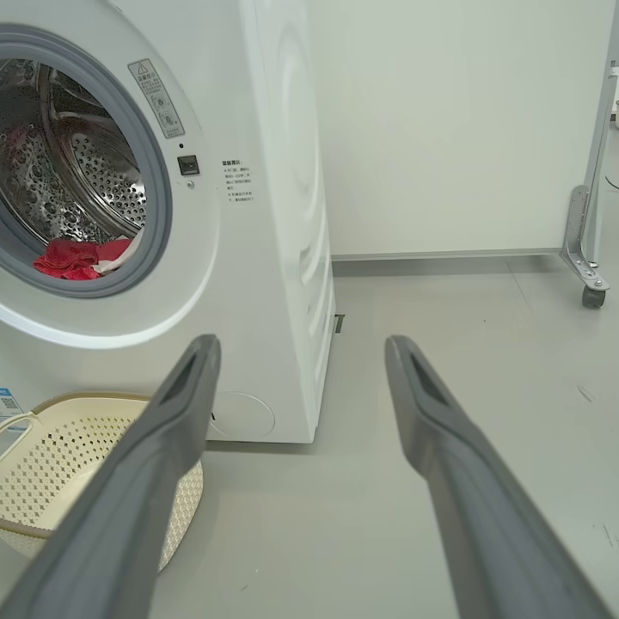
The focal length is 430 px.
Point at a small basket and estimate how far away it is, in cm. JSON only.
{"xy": [16, 493], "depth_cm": 58.6}
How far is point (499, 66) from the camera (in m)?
0.824
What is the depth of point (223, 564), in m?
0.552
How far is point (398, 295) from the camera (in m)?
1.086
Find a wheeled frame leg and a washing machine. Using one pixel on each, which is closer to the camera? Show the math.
Wheeled frame leg: pixel (593, 295), depth ~ 91.0 cm
Washing machine: pixel (177, 140), depth ~ 45.7 cm
Compare the depths: 45.7 < 91.0
Closer to the camera: washing machine
